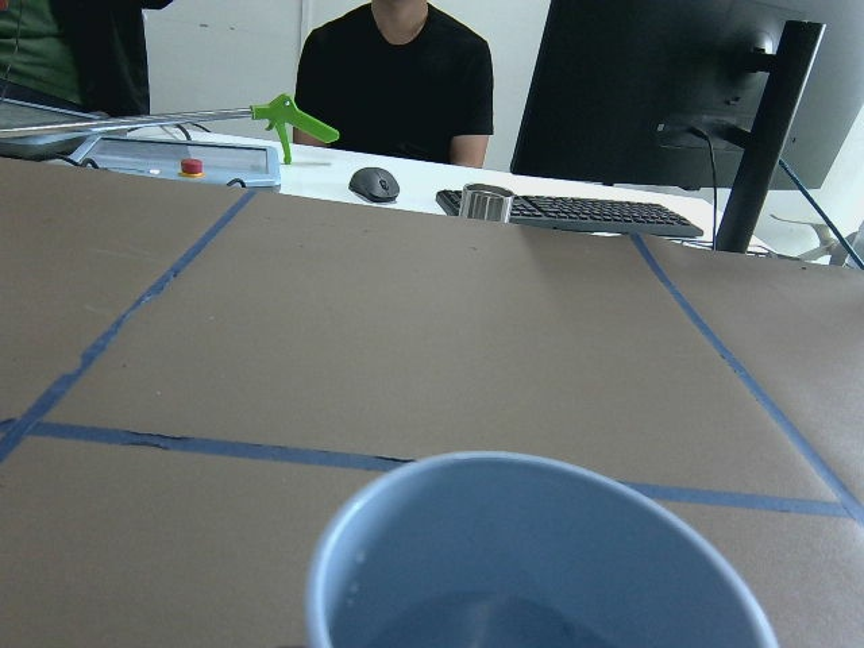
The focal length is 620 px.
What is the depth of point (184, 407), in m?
0.311
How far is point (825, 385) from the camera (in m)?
0.428
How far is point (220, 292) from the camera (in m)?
0.429
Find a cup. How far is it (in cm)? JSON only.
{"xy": [483, 201], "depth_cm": 68.4}
